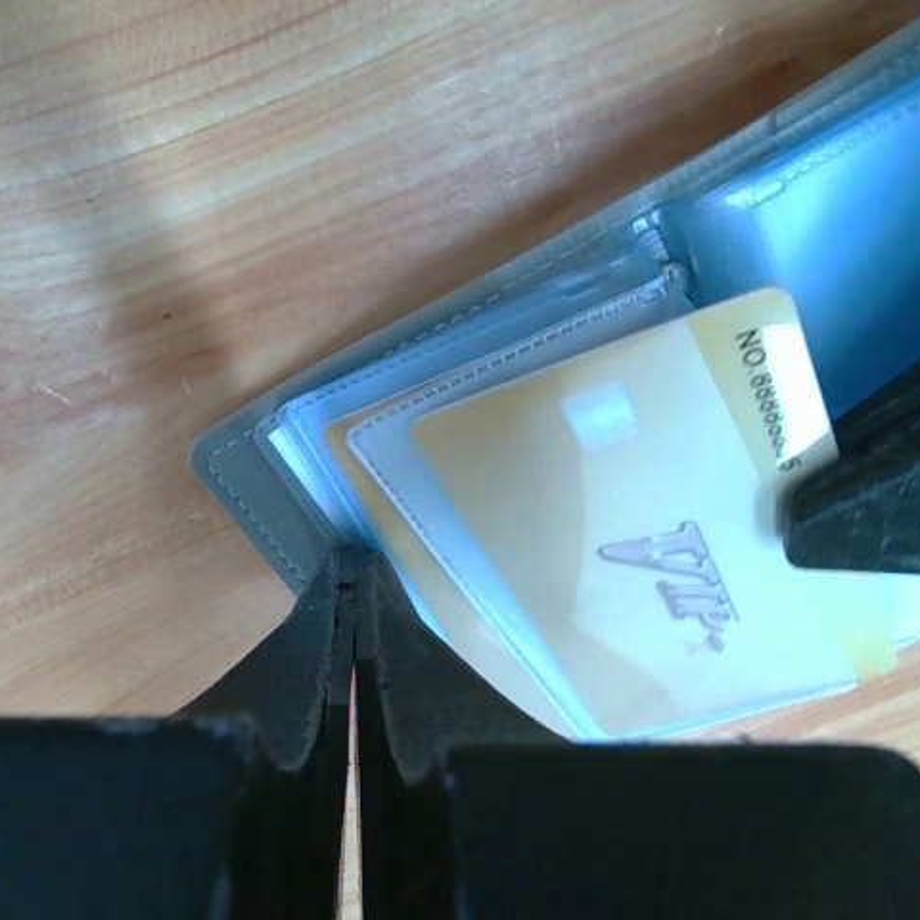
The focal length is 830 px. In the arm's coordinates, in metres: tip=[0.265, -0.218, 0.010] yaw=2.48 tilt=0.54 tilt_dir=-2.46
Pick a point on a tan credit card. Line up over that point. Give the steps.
Tan credit card: pixel (614, 464)
Where the gripper would land: (351, 554)
Offset right in the image: about 0.036 m
Offset up in the image: about 0.027 m
Image right, in the arm's axes = (cos(yaw), sin(yaw)) = (cos(2.48), sin(2.48)) = (-0.789, 0.614)
Image up, in the arm's axes = (-sin(yaw), cos(yaw)) = (-0.614, -0.789)
Move = offset right * image right + offset up * image up = 0.036 * (-0.789, 0.614) + 0.027 * (-0.614, -0.789) = (-0.045, 0.001) m
Goal = tip + move = (0.265, -0.218) + (-0.045, 0.001) = (0.220, -0.217) m
Distance to move = sqrt((-0.045)^2 + 0.001^2) = 0.045 m
Lined up before the move (within 0.02 m)? 0.045 >= 0.02, so no
